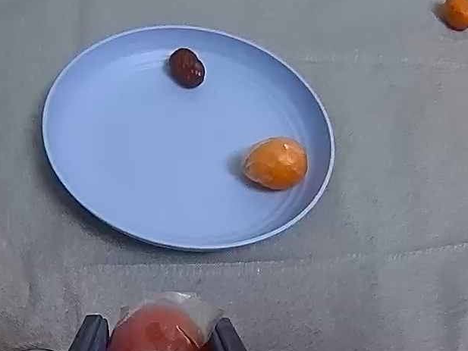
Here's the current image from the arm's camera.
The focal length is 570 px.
**In this photo, would you say the wrapped orange fruit at (274,163) is down or up from the dark red date?**
down

**in the frame, does the wrapped orange fruit at (274,163) sit left or right of the dark red date?**
right

**In terms of width, is the wrapped orange fruit at (274,163) larger than 3 centimeters?**
yes

